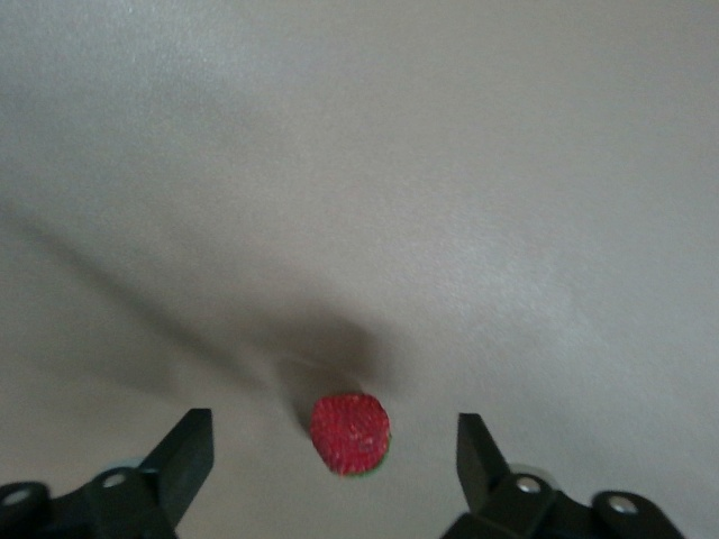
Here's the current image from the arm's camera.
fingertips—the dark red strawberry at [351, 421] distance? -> 1.8 centimeters
